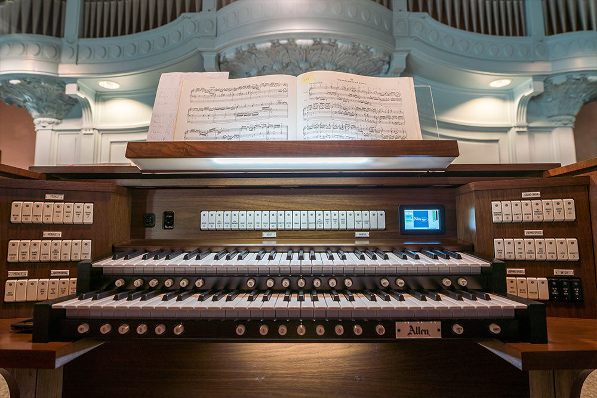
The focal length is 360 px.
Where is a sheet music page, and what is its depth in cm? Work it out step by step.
Location: (356, 108)
Edges: (298, 103), (417, 113)
Span in pixels = sqrt((417 - 298)**2 + (113 - 103)**2) = 119 px
Real span ~ 28.9 cm
Depth = focal length * real span / span in pixels = 360 * 28.9 / 119 = 87.4 cm
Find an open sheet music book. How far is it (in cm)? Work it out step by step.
Location: (296, 109)
Edges: (179, 109), (415, 107)
Span in pixels = sqrt((415 - 179)**2 + (109 - 107)**2) = 236 px
Real span ~ 57.2 cm
Depth = focal length * real span / span in pixels = 360 * 57.2 / 236 = 87.3 cm
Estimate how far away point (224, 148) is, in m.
0.75
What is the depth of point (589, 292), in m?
0.78
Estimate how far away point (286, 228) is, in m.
0.89
